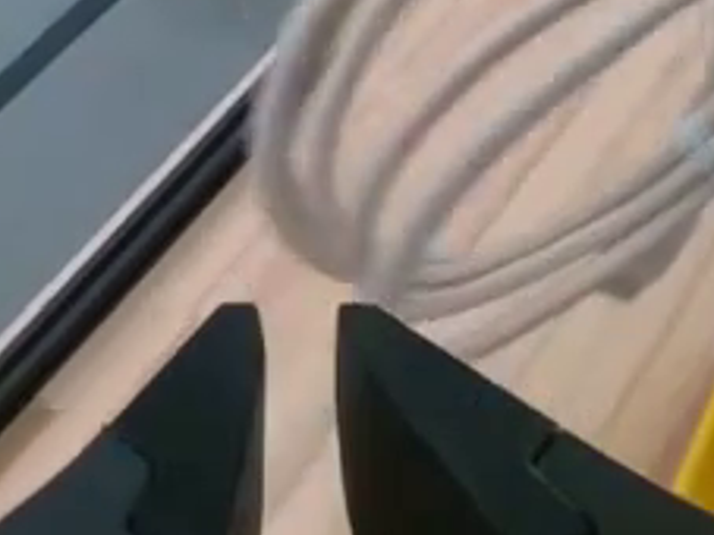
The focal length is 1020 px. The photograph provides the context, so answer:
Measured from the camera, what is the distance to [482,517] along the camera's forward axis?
67 mm

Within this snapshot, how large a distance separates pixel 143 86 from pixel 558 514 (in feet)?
5.879

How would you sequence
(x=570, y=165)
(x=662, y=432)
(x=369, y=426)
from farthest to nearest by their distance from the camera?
(x=570, y=165) > (x=662, y=432) > (x=369, y=426)

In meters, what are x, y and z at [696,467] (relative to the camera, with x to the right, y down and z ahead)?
(0.113, 0.066, 0.370)

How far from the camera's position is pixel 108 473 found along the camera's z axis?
0.225 ft

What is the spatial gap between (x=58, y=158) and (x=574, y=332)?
4.527 ft

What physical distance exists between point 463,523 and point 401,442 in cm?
1.2

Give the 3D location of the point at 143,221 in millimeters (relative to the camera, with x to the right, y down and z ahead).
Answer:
(-113, -24, 526)

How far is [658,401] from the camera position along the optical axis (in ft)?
1.513

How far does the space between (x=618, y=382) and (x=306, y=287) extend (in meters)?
0.148

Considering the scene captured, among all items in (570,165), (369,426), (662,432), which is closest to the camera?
(369,426)

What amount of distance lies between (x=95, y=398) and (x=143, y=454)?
0.432 metres

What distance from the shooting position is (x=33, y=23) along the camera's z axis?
1900 mm

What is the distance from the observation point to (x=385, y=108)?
56.5cm

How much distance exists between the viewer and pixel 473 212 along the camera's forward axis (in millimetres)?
521

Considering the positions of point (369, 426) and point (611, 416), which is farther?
point (611, 416)

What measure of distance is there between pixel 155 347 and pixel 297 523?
11.3cm

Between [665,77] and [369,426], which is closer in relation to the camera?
[369,426]

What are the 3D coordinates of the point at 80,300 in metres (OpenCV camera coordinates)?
(-0.140, 0.017, 0.504)

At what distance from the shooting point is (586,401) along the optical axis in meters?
0.464

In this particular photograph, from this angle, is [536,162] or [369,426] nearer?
[369,426]

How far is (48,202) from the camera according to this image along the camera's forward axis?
1647mm

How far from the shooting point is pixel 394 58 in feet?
1.919
